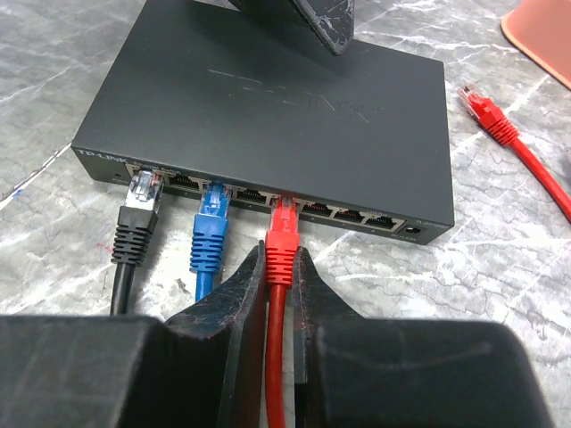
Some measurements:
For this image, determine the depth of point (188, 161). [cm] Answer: about 13.9 centimetres
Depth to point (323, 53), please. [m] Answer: about 0.176 metres
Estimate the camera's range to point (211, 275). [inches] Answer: about 5.5 inches
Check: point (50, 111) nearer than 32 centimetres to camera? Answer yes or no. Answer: yes
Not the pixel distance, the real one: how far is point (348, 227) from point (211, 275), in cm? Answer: about 6.6 centimetres
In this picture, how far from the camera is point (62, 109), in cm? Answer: about 17.0 centimetres
